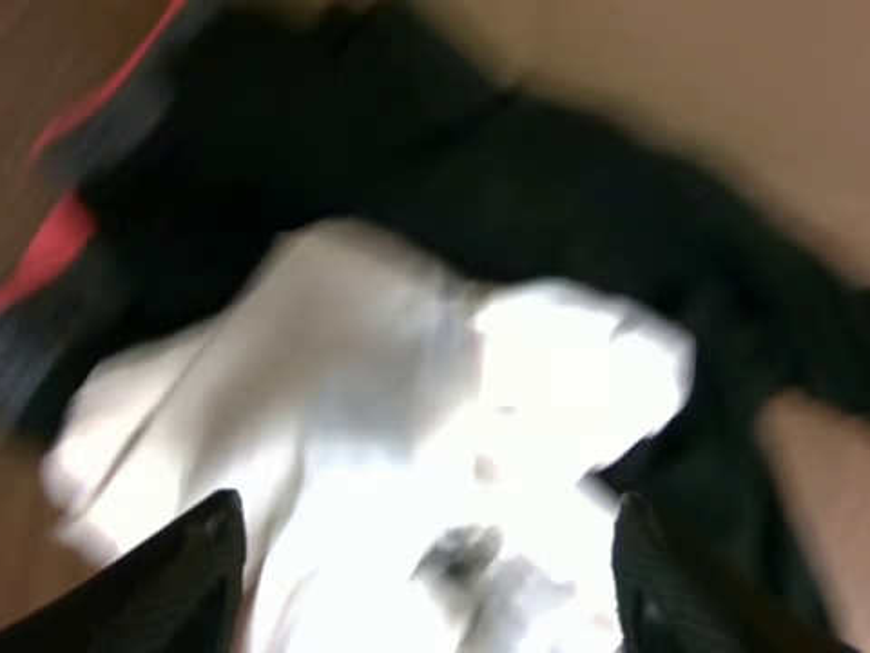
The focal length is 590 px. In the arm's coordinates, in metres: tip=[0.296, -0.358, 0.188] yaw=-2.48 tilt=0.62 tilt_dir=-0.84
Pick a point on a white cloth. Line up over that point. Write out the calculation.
White cloth: pixel (405, 409)
Spot straight below the gripper: (450, 474)
Error right in the picture ≈ -0.019 m
Error up in the picture ≈ 0.029 m
Picture right, in the arm's axes = (cos(yaw), sin(yaw)) = (cos(-2.48), sin(-2.48)) = (-0.789, -0.614)
Picture up, in the arm's axes = (-sin(yaw), cos(yaw)) = (0.614, -0.789)
Move = error right × picture right + error up × picture up = -0.019 × (-0.789, -0.614) + 0.029 × (0.614, -0.789) = (0.033, -0.011) m
Target = tip + move = (0.296, -0.358) + (0.033, -0.011) = (0.329, -0.369) m
Distance to move = √(0.033² + (-0.011)²) = 0.035 m
Lined up already (within 0.02 m)? 0.035 ≥ 0.02, so no
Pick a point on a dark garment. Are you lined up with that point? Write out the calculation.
Dark garment: pixel (272, 127)
Spot straight below the gripper: (450, 474)
Error right in the picture ≈ -0.092 m
Error up in the picture ≈ 0.176 m
Picture right, in the arm's axes = (cos(yaw), sin(yaw)) = (cos(-2.48), sin(-2.48)) = (-0.789, -0.614)
Picture up, in the arm's axes = (-sin(yaw), cos(yaw)) = (0.614, -0.789)
Move = error right × picture right + error up × picture up = -0.092 × (-0.789, -0.614) + 0.176 × (0.614, -0.789) = (0.181, -0.082) m
Target = tip + move = (0.296, -0.358) + (0.181, -0.082) = (0.477, -0.440) m
Distance to move = √(0.181² + (-0.082)²) = 0.199 m
Lined up (within 0.02 m)? 0.199 ≥ 0.02, so no
